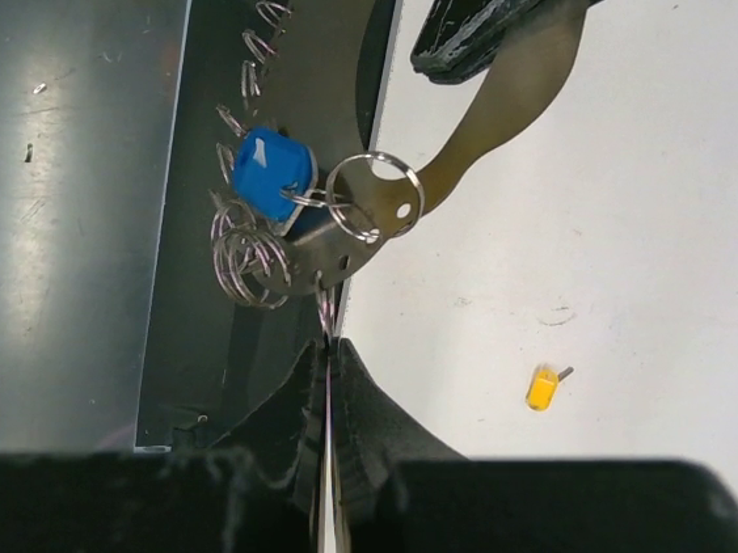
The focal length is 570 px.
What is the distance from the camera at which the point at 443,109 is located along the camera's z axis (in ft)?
1.623

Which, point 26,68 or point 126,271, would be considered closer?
point 26,68

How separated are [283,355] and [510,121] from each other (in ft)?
1.275

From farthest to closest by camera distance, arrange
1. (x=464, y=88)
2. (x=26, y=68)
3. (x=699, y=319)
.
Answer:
(x=699, y=319) → (x=464, y=88) → (x=26, y=68)

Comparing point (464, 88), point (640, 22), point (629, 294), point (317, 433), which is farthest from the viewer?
point (629, 294)

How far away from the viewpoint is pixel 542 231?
0.559m

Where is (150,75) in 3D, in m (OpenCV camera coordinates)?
(-0.164, -0.151, 0.412)

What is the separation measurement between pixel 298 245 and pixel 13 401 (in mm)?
406

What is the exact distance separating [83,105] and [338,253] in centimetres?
34.4

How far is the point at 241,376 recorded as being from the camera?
1.625 ft

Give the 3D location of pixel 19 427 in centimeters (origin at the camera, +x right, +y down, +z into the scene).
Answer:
(-28.8, 12.4, 44.4)

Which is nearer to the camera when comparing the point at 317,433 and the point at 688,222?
the point at 317,433

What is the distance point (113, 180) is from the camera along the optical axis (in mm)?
421

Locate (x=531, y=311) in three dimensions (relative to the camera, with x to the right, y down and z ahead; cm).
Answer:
(16.2, 3.5, 57.9)

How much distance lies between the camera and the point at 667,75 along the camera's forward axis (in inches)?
22.22

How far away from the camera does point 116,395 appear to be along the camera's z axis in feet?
1.520

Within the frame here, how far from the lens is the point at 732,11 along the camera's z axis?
22.46 inches

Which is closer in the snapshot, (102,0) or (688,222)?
(102,0)

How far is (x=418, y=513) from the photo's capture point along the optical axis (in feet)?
0.102

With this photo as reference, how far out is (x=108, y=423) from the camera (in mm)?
467

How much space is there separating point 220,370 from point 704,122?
1.763 ft

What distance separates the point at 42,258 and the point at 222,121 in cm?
17.5
